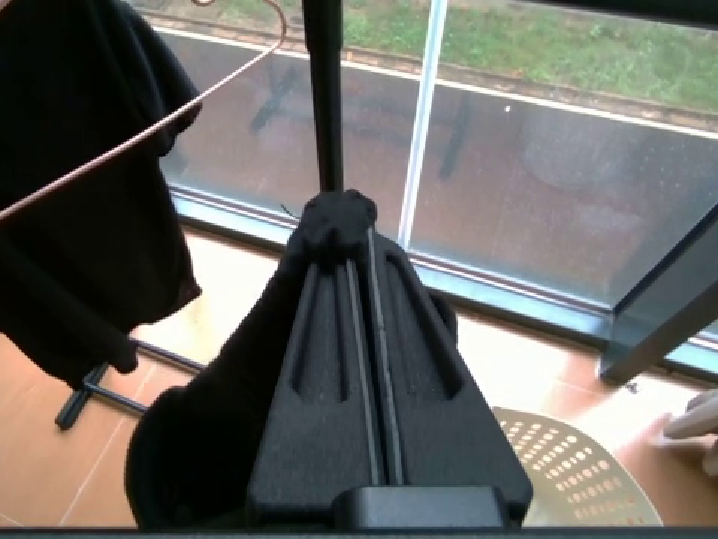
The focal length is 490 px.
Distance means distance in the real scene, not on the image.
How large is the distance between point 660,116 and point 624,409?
2.424ft

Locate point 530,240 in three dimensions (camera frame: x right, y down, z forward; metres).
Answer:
(0.421, -0.071, 1.230)

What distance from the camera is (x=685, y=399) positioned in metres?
1.24

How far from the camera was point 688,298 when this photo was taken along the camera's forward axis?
90.2cm

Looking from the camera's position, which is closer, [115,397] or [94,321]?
[94,321]

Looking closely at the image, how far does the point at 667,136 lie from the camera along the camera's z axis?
2.868 ft

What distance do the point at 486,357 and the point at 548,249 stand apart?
31.7 centimetres

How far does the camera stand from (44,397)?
4.185ft

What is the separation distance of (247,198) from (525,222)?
836 mm

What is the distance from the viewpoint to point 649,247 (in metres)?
1.08

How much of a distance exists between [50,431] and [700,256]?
5.153 feet

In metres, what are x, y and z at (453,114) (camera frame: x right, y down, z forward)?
(0.189, -0.313, 0.993)

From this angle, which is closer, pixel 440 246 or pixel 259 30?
pixel 259 30

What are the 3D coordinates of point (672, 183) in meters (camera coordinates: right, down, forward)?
(0.585, -0.161, 0.942)

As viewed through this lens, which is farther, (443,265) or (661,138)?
(443,265)

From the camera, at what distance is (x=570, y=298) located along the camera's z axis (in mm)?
1318

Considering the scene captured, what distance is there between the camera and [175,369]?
4.248 ft

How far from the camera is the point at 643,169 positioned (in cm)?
94.3

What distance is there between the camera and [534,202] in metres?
1.12

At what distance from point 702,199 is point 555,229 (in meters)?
0.29

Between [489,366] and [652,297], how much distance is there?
0.41 metres
